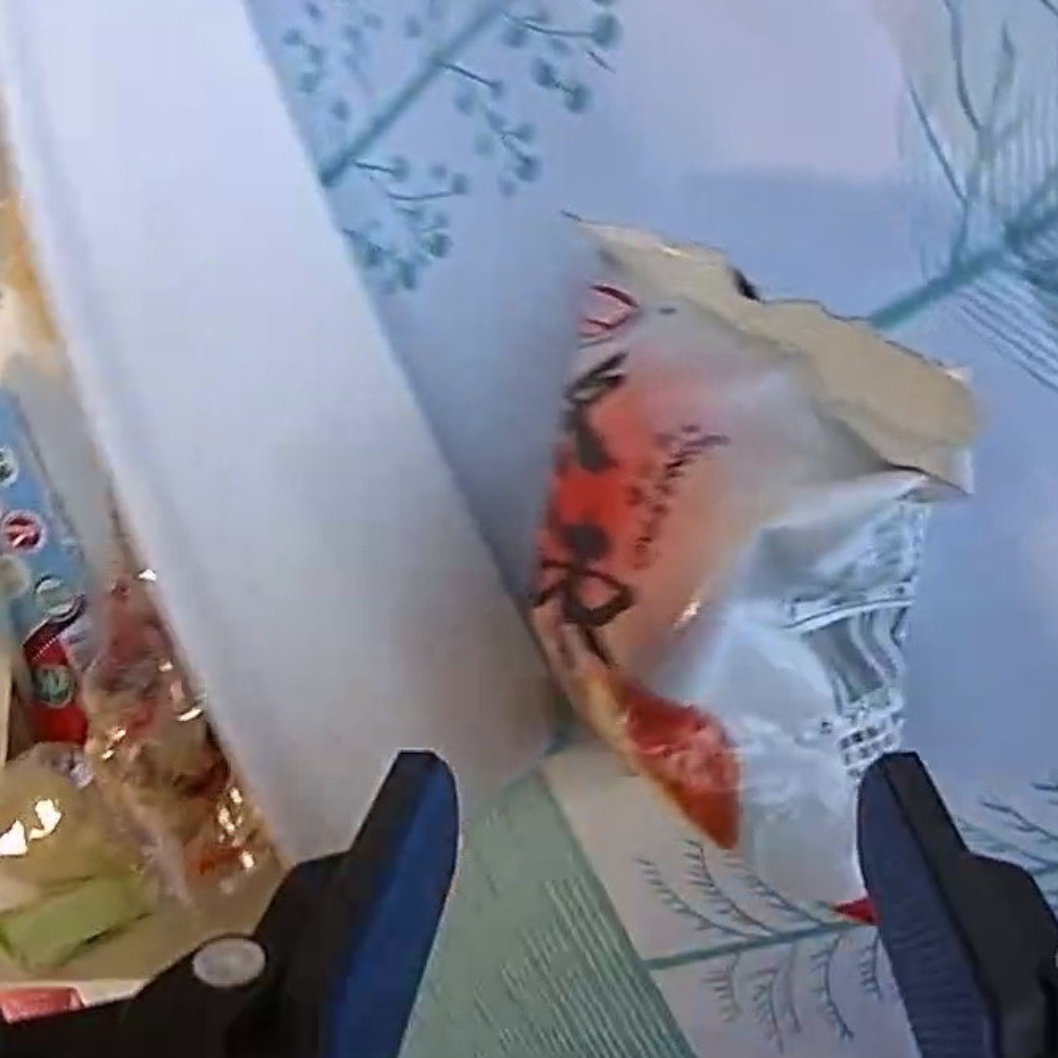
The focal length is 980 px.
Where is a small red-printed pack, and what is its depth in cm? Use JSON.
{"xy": [753, 462], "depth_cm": 12.3}
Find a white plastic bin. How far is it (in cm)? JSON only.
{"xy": [64, 73], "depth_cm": 15.2}
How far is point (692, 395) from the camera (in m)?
0.134
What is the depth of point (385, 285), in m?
0.216
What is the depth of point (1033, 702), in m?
0.167
